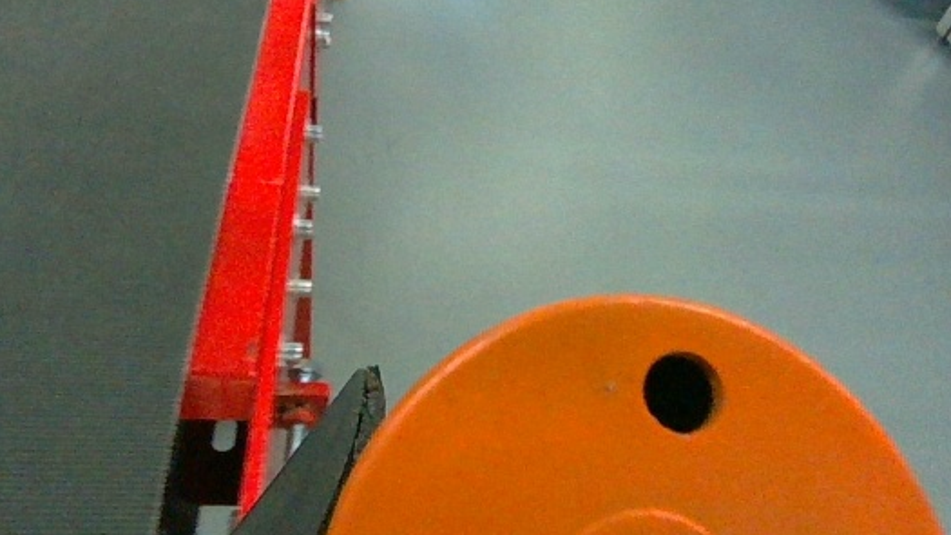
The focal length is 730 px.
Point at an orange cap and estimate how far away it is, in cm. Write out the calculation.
Location: (649, 481)
Opposite edges: (359, 459), (904, 459)
Span in pixels = 904 - 359 = 545 px
Actual span ≈ 5.2 cm
Depth = focal length × actual span / span in pixels = 730 × 5.2 / 545 = 7.0 cm
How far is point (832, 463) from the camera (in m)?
0.066
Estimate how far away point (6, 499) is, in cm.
26.5
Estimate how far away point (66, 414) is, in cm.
29.0
